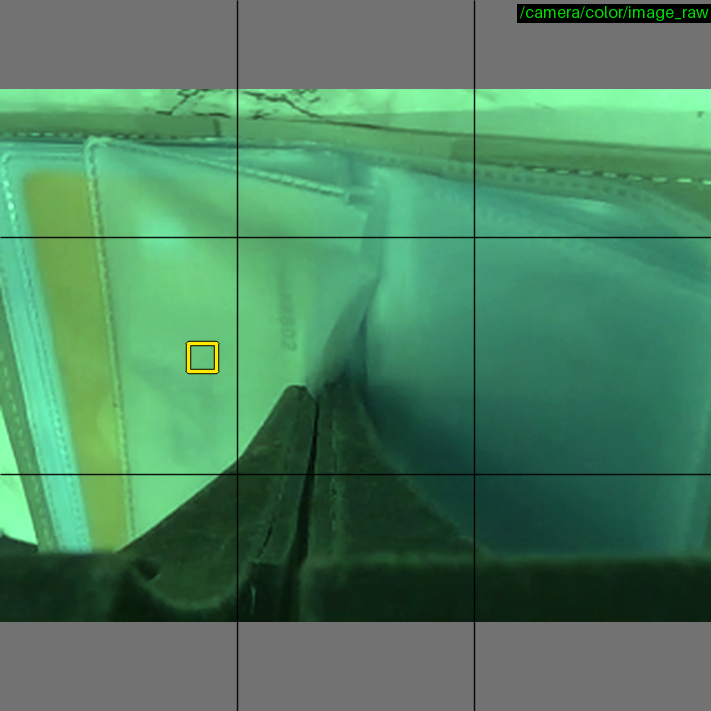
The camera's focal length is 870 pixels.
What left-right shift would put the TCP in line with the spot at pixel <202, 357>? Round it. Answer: Roughly 2 cm to the left.
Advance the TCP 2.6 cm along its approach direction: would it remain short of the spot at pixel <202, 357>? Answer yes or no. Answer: No.
